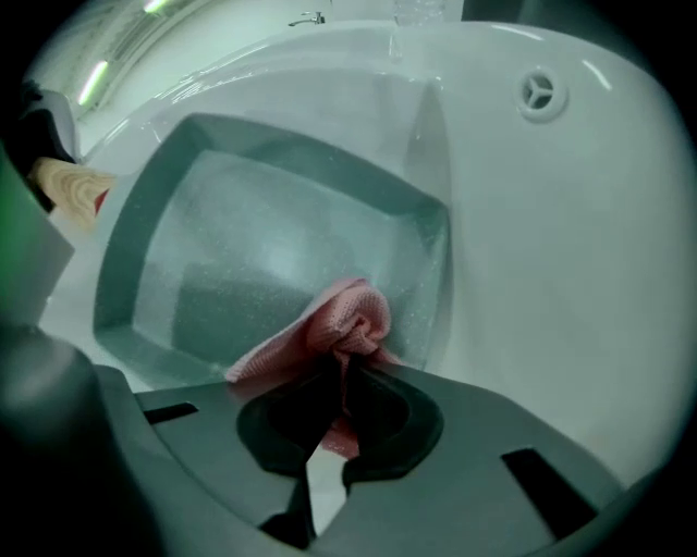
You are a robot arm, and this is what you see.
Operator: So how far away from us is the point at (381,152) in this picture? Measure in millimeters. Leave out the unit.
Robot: 130
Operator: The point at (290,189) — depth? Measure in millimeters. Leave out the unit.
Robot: 110
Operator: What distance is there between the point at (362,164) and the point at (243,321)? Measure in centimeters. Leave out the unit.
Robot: 13.0
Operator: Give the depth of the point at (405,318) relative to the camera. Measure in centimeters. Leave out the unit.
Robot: 10.2
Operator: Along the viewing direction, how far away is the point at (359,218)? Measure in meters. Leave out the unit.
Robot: 0.124
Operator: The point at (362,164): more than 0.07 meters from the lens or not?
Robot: yes
